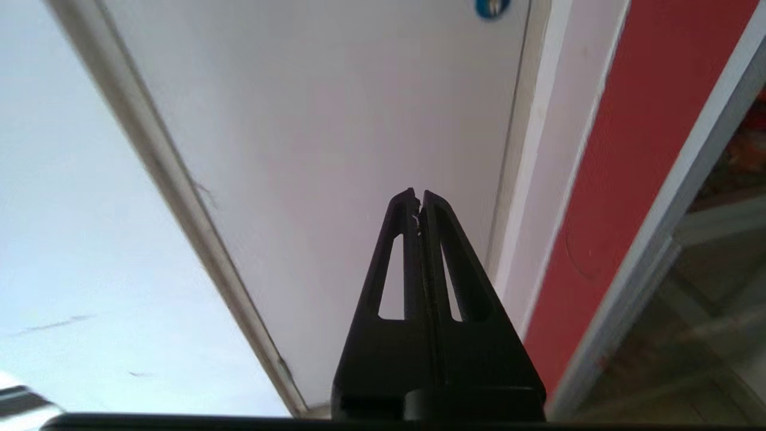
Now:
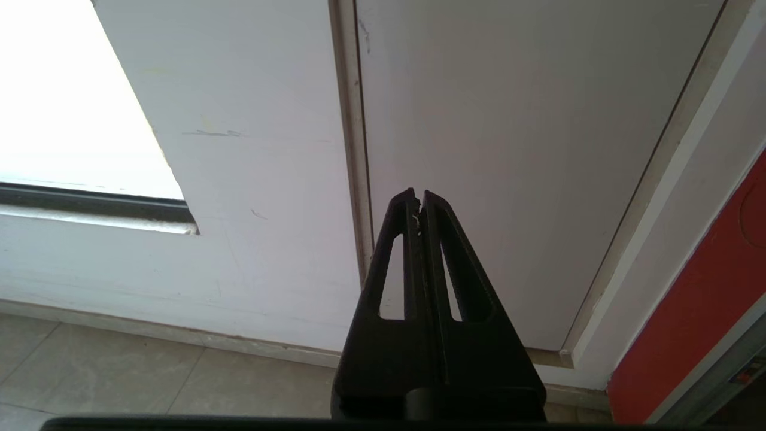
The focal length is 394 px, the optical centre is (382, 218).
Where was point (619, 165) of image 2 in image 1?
[471, 231]
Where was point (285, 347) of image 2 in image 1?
out of view
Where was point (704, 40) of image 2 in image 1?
[504, 136]
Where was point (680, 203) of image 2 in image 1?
[523, 249]
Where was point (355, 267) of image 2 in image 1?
[265, 380]
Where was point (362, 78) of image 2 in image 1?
[218, 227]
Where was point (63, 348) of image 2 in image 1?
out of view
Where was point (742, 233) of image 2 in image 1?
[570, 265]
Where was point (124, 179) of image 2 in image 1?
out of view
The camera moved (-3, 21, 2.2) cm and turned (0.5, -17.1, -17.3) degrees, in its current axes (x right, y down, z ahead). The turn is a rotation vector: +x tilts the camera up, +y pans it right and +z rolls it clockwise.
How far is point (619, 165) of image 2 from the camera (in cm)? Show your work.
Match in image 1: (471, 231)
Lens distortion: small
Without the rotation = (471, 231) rotated by (-0.5, 17.1, 17.3) degrees = (596, 284)
Disparity in y = 284 - 165 = 119 px
Pixels from centre = 284 - 218 = 66 px
Depth = (focal length * move down - pixels from centre * move ahead) / disparity = (394 * 21 - 66 * 2.2) / 119 = (8274 - 145.2) / 119 = 8128.8 / 119 = 68.3 cm
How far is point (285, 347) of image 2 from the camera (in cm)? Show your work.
Match in image 1: out of view, so can't triangulate
Depth ≈ 121.6 cm
